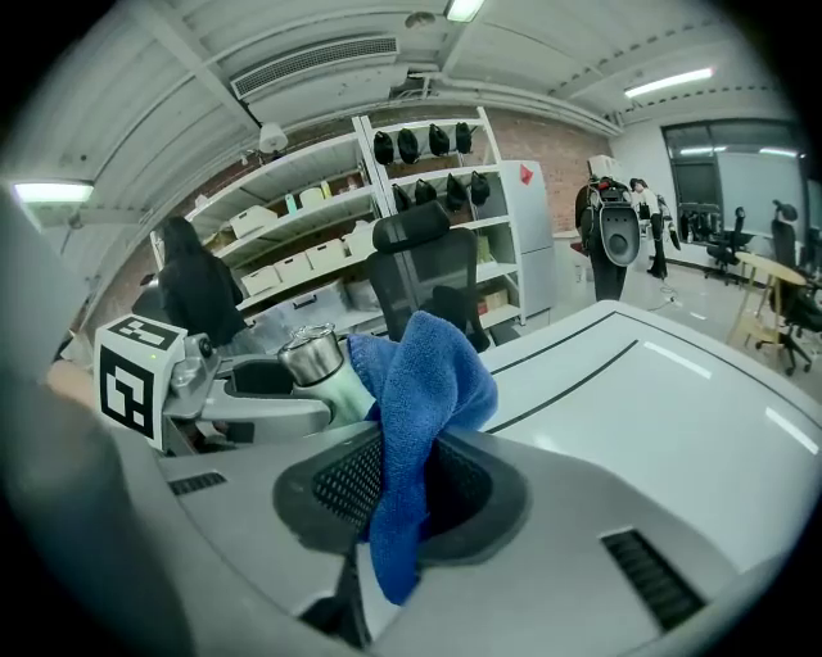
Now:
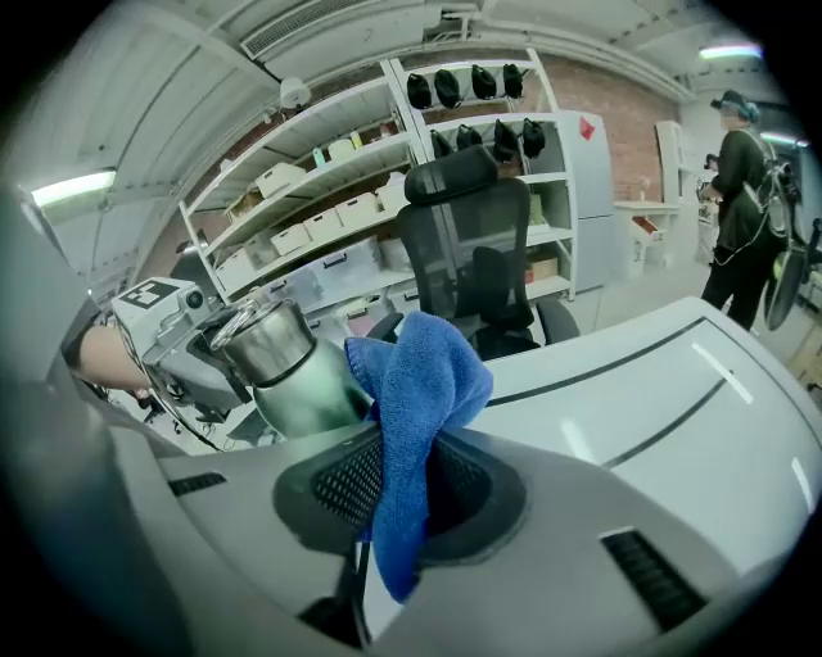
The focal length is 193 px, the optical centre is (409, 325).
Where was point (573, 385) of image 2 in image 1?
[509, 366]
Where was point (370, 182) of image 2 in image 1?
[336, 229]
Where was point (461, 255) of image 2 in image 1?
[422, 294]
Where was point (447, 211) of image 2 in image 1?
[408, 256]
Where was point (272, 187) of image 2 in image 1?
[246, 229]
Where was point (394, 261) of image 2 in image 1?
[361, 301]
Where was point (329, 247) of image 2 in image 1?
[298, 288]
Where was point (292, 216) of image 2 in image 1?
[259, 257]
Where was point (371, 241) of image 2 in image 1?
[338, 284]
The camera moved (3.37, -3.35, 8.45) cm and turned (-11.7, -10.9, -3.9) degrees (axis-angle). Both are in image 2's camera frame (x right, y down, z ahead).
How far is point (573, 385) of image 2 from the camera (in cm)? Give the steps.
Same point in image 1: (509, 366)
Lens distortion: too large to triangulate
Depth by eye ≈ 13.6 cm
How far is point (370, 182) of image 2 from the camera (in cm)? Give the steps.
Same point in image 1: (336, 229)
Lens distortion: too large to triangulate
Depth by eye ≈ 151.2 cm
